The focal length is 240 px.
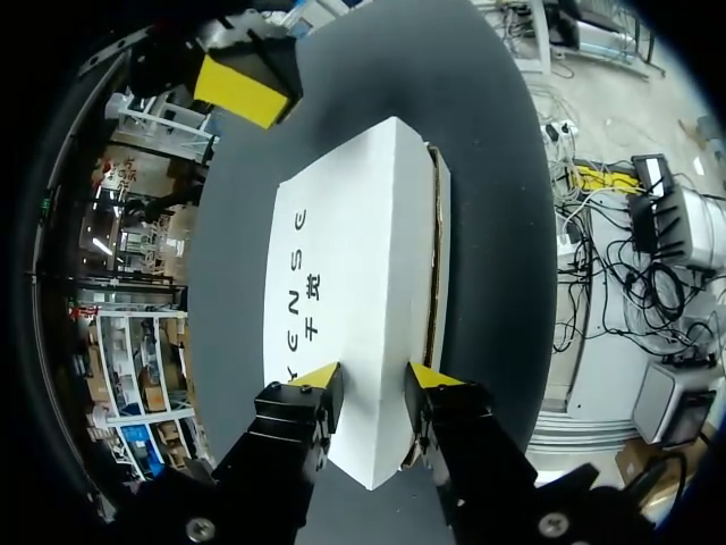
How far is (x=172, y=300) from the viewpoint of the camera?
1.967m

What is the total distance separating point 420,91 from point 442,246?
0.168 meters

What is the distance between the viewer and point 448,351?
0.501 ft

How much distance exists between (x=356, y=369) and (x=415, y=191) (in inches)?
3.68

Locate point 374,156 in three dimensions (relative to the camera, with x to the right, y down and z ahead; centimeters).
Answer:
(0.1, -6.3, 11.0)

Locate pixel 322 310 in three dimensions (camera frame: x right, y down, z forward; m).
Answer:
(-0.028, 0.017, 0.132)

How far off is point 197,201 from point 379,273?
184.7 cm

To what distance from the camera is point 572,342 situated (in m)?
0.602

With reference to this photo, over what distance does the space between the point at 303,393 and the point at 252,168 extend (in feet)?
1.273

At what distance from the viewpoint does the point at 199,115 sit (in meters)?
1.636

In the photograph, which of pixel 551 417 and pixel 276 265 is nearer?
pixel 276 265

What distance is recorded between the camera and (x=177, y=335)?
1.887 meters

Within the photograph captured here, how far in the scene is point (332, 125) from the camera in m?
0.235

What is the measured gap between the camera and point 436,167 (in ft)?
0.417

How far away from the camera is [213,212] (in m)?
0.425

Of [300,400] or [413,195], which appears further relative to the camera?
[413,195]

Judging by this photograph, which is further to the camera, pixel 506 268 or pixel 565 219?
pixel 565 219

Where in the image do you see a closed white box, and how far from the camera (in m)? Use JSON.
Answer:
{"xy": [353, 261], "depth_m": 0.116}
